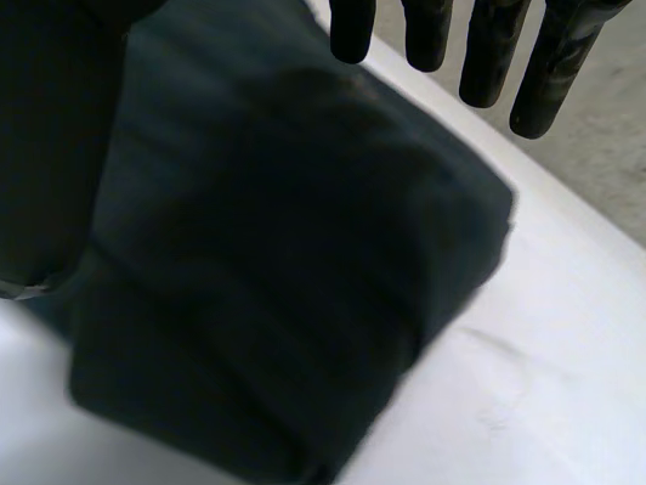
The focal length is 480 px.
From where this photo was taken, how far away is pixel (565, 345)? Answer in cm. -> The camera is 29.6 centimetres from pixel (565, 345).
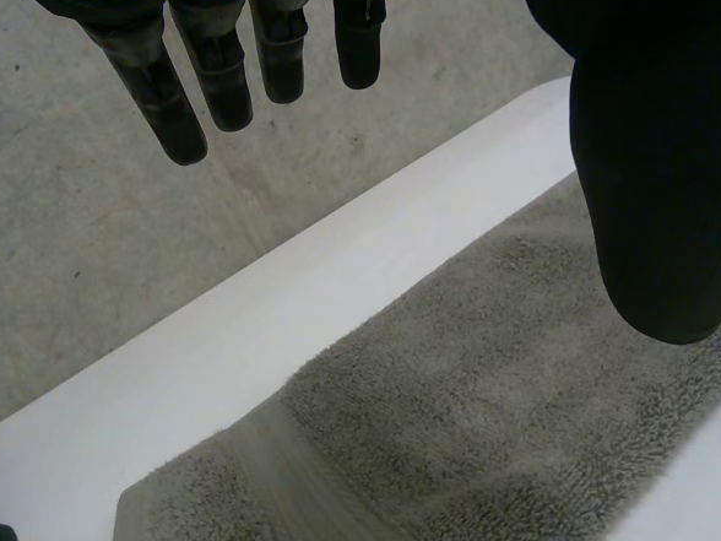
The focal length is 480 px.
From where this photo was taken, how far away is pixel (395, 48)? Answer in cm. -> The camera is 76.3 centimetres from pixel (395, 48).
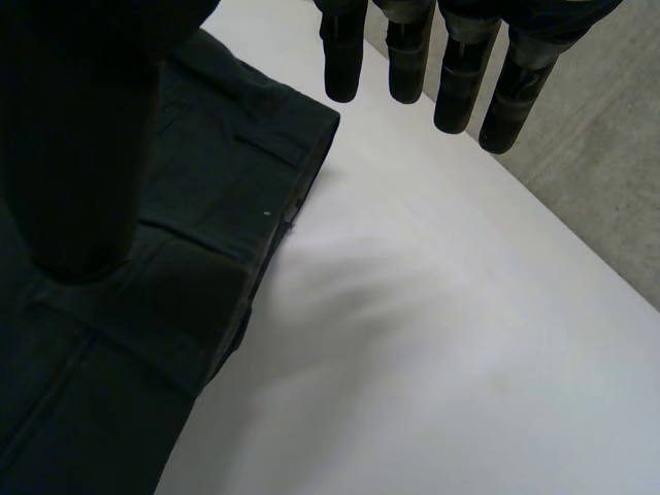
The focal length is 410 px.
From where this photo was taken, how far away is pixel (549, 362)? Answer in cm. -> The camera is 31.0 centimetres from pixel (549, 362).
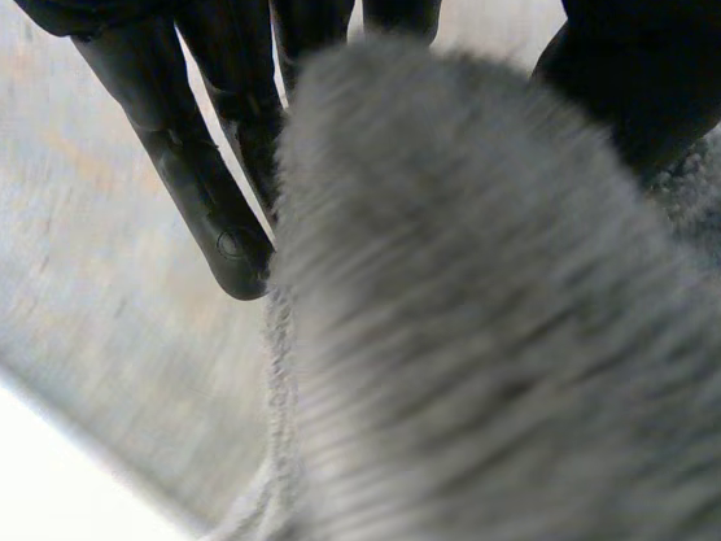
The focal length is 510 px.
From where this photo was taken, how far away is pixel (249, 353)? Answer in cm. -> The camera is 52.0 centimetres from pixel (249, 353).
